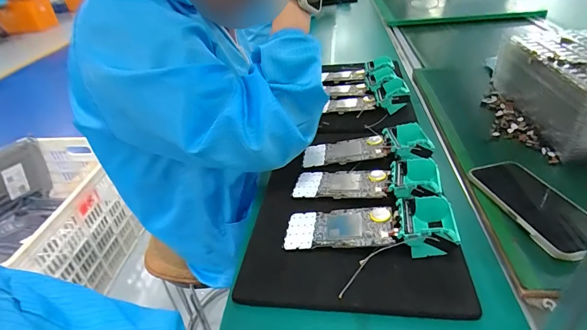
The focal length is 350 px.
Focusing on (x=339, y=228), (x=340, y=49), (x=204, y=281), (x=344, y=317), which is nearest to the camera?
(x=344, y=317)

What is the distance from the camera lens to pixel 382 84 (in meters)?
0.727

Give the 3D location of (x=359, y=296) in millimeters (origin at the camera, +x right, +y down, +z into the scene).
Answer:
(68, 136, 366)

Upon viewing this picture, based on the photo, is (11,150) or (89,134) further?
(11,150)

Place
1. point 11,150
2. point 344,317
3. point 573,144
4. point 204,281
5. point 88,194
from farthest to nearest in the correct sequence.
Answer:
point 11,150 > point 88,194 > point 204,281 > point 573,144 > point 344,317

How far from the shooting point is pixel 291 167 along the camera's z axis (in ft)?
1.872

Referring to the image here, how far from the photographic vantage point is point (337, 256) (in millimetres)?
402

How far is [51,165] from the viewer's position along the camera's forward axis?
1539 millimetres

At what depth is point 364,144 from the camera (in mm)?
584

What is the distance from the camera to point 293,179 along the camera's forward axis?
1.777ft

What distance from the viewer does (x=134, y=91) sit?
44.5cm

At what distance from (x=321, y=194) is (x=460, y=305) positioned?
215mm

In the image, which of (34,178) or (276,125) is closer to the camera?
(276,125)

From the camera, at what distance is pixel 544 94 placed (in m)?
0.574

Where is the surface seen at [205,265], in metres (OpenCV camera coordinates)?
(-0.173, 0.200, 0.700)

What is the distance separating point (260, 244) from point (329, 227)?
87mm

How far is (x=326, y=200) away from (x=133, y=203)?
1.247 ft

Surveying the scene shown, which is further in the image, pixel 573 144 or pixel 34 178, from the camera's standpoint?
pixel 34 178

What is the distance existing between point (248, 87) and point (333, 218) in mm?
201

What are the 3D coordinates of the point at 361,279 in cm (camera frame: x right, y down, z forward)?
(7.3, 12.2, 37.8)

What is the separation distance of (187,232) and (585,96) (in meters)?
0.657

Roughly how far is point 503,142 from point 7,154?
5.612 ft

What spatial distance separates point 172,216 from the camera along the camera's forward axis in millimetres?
656
